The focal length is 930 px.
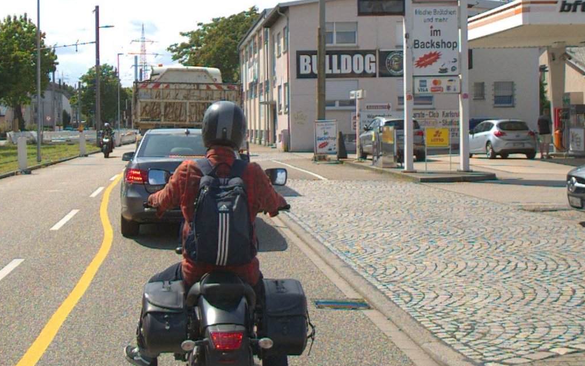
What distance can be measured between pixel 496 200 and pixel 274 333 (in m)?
14.0

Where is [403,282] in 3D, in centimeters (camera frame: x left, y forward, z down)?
(-106, 929, 92)

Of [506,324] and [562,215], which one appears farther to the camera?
[562,215]

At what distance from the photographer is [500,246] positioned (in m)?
11.3

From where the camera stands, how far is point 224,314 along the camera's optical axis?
4.65 meters

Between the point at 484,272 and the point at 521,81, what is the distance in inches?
2114

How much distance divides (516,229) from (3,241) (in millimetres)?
6976

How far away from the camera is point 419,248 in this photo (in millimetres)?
11530

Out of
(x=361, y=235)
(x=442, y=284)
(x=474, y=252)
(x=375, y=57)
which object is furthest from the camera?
(x=375, y=57)

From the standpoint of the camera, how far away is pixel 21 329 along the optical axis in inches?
280

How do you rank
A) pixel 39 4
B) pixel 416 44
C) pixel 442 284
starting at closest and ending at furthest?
pixel 442 284
pixel 416 44
pixel 39 4

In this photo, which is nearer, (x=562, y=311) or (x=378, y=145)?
(x=562, y=311)

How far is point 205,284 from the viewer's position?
4.82 metres

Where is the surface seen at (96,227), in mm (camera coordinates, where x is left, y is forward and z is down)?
(2988, 14095, 644)

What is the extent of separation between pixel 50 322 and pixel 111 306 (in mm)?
803

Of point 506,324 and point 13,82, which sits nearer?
point 506,324

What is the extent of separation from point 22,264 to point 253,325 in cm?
643

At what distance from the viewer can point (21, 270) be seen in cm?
983

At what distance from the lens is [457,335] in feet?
23.0

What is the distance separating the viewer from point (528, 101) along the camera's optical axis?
202 feet

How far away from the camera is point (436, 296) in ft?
28.1

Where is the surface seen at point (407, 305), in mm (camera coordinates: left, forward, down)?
(-978, 8222, 998)

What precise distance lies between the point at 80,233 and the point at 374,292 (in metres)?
5.89
